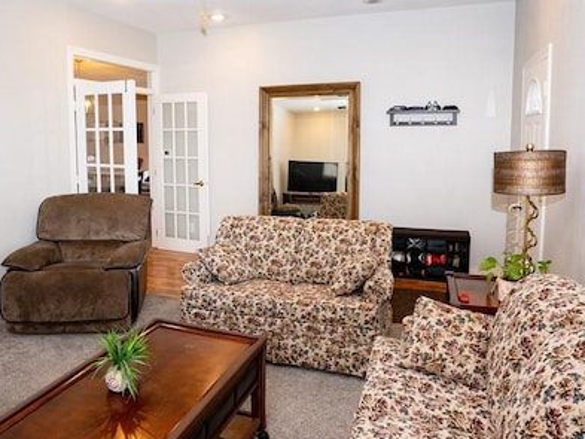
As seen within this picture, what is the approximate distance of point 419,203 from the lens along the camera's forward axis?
5.18 metres

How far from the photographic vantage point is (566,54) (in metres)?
2.79

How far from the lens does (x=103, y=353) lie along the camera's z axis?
2.17m

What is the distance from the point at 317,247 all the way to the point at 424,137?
7.35 ft

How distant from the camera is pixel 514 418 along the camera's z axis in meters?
1.58

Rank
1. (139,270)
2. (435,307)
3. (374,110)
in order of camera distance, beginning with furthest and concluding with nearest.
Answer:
(374,110), (139,270), (435,307)

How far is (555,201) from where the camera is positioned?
2976 millimetres

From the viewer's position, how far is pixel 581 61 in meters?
2.52

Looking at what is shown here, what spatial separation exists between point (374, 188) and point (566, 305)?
356 cm

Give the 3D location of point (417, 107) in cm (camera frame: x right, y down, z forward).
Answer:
(130, -119, 500)

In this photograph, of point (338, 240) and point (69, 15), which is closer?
point (338, 240)

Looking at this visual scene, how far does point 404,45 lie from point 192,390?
14.0 feet

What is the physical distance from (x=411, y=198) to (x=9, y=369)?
4.01 meters

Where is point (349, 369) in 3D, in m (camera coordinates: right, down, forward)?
(0.34, 0.93, 3.03)

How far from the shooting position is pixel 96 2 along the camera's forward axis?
4240 mm

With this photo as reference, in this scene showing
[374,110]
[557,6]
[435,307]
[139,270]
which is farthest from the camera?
[374,110]

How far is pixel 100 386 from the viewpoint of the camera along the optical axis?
1914 mm

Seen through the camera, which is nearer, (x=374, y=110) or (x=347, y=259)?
(x=347, y=259)

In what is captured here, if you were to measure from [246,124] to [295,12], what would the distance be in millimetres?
1408

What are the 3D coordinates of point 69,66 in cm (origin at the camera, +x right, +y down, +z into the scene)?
(-220, -151, 434)

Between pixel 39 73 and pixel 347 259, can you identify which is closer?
pixel 347 259

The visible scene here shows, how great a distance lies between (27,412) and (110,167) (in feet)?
11.4

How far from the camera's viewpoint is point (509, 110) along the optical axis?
480 cm
